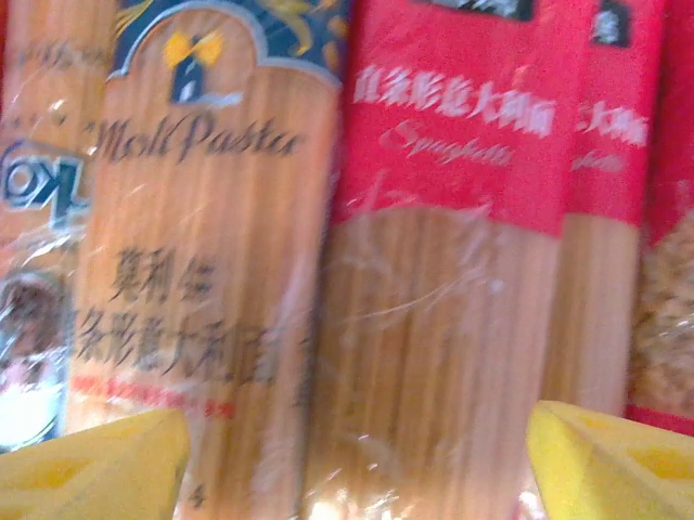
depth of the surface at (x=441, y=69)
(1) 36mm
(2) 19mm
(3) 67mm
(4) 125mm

4

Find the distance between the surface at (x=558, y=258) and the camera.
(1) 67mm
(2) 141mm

2

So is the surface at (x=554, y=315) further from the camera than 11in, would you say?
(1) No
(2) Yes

1

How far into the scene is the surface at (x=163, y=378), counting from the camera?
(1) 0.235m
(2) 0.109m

2

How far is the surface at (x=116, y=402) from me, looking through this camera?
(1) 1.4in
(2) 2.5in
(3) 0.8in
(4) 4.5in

4

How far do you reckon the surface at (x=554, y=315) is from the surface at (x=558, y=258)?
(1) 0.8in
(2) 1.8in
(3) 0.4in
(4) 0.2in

1

